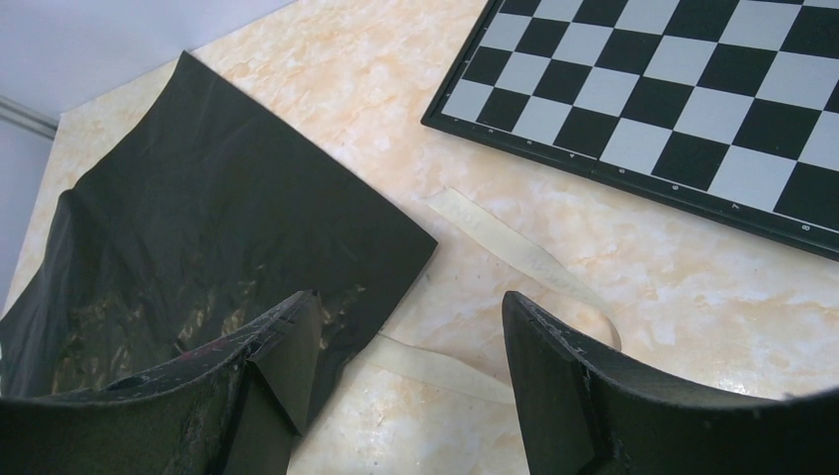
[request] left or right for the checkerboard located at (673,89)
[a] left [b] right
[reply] b
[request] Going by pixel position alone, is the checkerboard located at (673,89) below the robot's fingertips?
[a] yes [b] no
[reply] b
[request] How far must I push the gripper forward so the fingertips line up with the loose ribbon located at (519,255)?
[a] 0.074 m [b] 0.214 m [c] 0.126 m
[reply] c
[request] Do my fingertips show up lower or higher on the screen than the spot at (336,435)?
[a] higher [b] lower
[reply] a
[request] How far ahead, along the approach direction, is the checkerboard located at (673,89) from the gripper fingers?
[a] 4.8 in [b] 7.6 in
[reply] b
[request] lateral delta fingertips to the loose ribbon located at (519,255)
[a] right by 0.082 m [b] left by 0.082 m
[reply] a
